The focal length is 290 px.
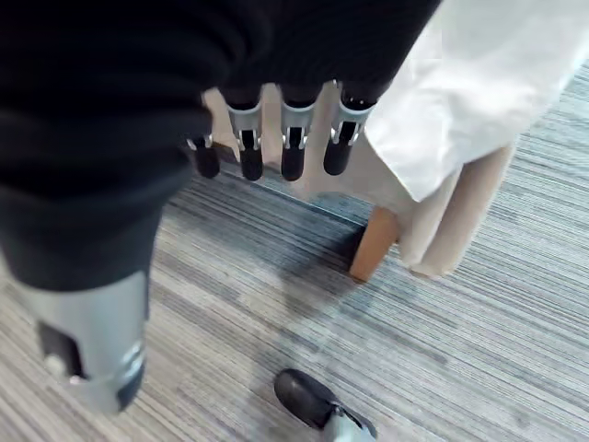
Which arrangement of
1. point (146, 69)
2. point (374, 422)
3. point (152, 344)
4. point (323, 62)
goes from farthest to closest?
point (152, 344), point (374, 422), point (323, 62), point (146, 69)

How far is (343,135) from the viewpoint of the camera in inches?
5.79

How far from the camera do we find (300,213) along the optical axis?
2.122 ft

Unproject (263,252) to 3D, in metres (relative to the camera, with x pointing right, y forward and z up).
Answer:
(-0.054, 0.629, -0.034)

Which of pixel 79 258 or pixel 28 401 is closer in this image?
pixel 79 258

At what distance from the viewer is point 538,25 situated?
168 millimetres

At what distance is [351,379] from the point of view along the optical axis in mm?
519

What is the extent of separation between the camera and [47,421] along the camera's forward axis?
0.591 metres

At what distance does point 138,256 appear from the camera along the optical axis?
71 millimetres

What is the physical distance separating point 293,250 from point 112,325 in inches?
21.44

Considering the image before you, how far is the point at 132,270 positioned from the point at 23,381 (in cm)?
84.1

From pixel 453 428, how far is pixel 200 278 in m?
0.538

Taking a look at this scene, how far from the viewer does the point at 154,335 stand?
611mm

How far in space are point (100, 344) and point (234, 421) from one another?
0.550m

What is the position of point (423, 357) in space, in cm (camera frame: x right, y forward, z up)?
(23.8, 50.9, -21.2)

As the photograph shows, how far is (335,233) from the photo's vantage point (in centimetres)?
61.6

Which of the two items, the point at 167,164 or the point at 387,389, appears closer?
the point at 167,164

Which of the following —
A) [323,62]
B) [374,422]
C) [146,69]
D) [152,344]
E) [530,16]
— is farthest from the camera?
[152,344]

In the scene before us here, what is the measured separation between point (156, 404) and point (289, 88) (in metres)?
0.641

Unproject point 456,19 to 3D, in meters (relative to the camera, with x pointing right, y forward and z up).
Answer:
(0.100, 0.170, 0.129)

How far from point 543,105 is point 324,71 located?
0.214 metres

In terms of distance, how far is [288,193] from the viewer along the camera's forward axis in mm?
669

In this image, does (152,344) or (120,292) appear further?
(152,344)
